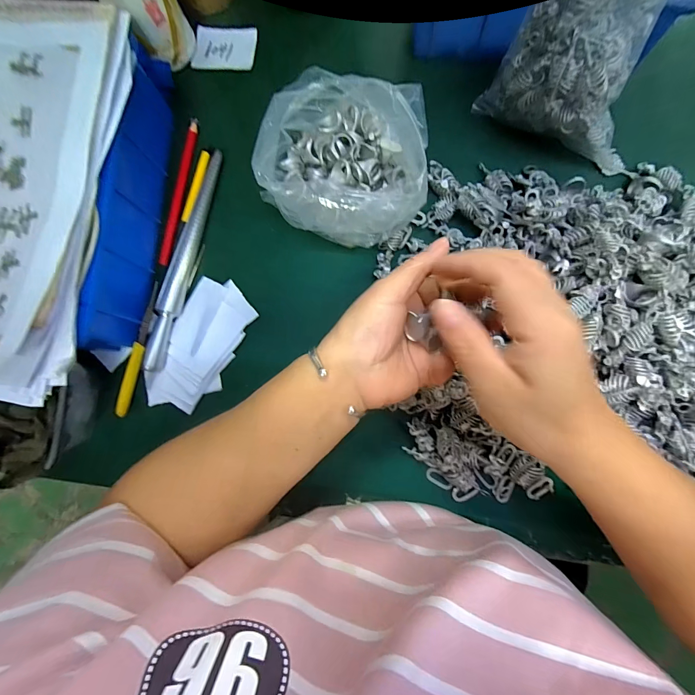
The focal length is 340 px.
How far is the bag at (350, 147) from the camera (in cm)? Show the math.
Endpoints: (338, 74), (339, 245)
Real size ~ 16.1 cm
Size in the image = sqrt((339 - 338)**2 + (245 - 74)**2) = 171 px
Depth = focal length * real size / size in the image = 340 * 16.1 / 171 = 32.0 cm
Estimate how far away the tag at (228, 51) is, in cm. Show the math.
Endpoints: (195, 48), (256, 48)
Real size ~ 6.9 cm
Size in the image = 256 - 195 = 61 px
Depth = focal length * real size / size in the image = 340 * 6.9 / 61 = 38.5 cm
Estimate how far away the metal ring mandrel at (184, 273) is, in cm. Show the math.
Endpoints: (219, 151), (146, 372)
Real size ~ 23.6 cm
Size in the image = sqrt((219 - 146)**2 + (372 - 151)**2) = 233 px
Depth = focal length * real size / size in the image = 340 * 23.6 / 233 = 34.4 cm
